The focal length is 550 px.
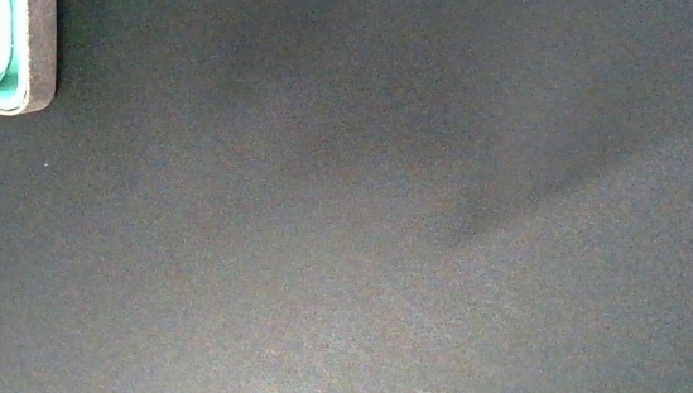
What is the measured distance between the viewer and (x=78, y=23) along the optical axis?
0.17 m

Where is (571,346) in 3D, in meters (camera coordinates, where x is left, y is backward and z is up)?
(-0.066, -0.174, -0.045)

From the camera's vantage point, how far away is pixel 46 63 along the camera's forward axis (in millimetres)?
162

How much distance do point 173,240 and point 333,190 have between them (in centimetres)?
5.8

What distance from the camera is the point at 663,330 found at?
169 millimetres

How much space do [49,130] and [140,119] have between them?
0.04 m

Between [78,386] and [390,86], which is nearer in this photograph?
[390,86]

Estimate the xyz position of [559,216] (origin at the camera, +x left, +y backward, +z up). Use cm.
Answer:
(-6.0, -16.5, -0.6)

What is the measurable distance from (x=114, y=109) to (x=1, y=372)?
12.1cm

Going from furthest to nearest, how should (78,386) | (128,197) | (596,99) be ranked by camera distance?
(78,386), (128,197), (596,99)

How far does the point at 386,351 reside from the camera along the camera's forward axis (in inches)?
7.12

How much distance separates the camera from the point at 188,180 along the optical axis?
17.5 cm

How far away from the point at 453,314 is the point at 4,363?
6.80 inches

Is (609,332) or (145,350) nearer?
(609,332)

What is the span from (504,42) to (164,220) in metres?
0.12

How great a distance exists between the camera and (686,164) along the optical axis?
158 mm

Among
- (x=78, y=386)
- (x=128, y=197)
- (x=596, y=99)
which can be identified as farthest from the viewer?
(x=78, y=386)

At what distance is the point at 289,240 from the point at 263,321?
0.100ft

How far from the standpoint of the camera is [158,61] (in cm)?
16.6

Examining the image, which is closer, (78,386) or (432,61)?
(432,61)

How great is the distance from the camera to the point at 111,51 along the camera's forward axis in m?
0.17

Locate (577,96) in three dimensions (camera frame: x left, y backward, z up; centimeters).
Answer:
(-6.2, -15.7, 2.7)

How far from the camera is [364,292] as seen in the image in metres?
0.18
